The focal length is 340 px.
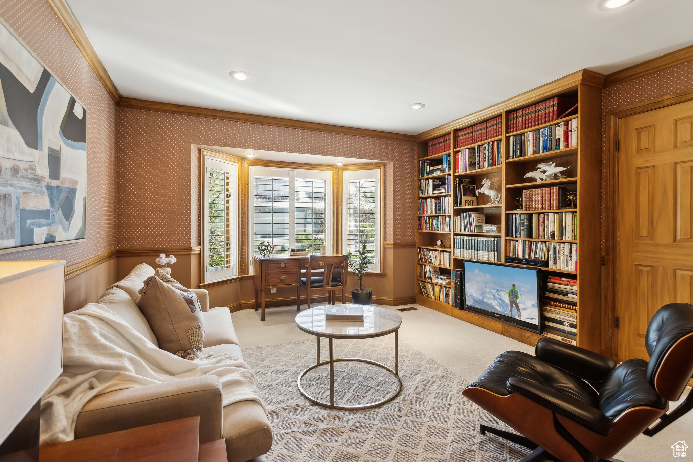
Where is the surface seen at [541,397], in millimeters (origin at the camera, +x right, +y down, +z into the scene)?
(851, 725, 1466)

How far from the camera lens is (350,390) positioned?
249 centimetres

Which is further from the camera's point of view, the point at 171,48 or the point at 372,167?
the point at 372,167

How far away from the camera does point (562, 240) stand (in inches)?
122

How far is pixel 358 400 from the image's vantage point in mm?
2338

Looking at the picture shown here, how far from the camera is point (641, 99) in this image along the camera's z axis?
284cm

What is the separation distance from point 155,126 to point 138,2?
195cm

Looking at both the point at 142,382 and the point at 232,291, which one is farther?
the point at 232,291

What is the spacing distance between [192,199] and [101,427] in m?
3.16

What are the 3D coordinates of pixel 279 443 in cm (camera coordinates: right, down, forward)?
(-38, 120, 190)

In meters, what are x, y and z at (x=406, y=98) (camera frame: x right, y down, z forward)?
(0.64, -1.41, 3.59)

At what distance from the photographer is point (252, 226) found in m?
4.88

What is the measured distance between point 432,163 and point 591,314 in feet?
9.08

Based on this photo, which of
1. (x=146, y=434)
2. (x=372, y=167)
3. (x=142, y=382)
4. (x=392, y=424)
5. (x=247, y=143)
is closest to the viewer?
(x=146, y=434)

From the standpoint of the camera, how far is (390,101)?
3660 mm

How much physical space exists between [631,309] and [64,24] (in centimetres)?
472

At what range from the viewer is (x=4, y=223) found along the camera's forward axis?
1366mm

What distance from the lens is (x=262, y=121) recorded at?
4.21m

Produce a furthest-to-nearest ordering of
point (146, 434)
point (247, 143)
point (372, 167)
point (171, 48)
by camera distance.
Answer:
1. point (372, 167)
2. point (247, 143)
3. point (171, 48)
4. point (146, 434)

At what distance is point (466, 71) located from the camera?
2930 millimetres

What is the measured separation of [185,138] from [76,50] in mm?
1613

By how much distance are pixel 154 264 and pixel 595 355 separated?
4.02 m

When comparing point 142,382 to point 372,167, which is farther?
point 372,167
